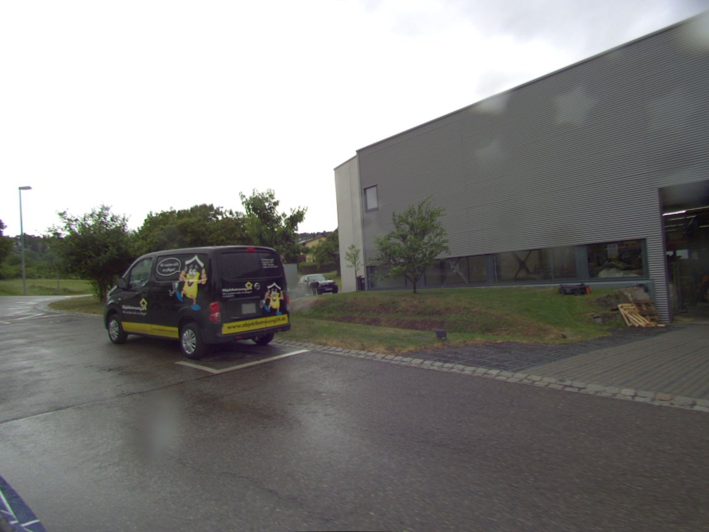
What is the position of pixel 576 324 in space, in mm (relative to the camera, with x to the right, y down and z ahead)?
(6106, 1566, 12310)

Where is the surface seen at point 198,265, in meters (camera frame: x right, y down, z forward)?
(-2.57, 0.00, 7.23)

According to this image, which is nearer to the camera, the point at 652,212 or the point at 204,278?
the point at 204,278

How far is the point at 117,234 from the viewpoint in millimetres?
17611

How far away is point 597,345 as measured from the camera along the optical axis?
28.6ft

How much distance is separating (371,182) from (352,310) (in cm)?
973

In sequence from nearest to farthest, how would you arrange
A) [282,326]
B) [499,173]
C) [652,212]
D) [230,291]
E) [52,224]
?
[230,291] < [282,326] < [652,212] < [52,224] < [499,173]

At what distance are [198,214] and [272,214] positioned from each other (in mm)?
3704

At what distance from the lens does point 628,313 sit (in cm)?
1418

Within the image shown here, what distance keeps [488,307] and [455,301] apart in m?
1.32

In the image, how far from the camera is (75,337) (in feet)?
31.4

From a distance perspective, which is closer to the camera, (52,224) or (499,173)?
(52,224)

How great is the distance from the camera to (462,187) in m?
20.8

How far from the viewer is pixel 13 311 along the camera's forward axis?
636 inches

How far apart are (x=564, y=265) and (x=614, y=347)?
2708 cm

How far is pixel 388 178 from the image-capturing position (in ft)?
79.7

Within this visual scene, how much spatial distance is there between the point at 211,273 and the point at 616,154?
15.2 meters

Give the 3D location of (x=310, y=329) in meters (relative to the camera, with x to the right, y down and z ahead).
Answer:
(-0.99, 1.38, 9.95)

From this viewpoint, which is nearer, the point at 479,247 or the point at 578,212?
the point at 578,212

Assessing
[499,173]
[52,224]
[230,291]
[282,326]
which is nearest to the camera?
[230,291]

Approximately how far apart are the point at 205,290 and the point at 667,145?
15.6m

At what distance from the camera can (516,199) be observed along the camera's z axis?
18.8m

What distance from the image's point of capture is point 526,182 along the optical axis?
18.5m
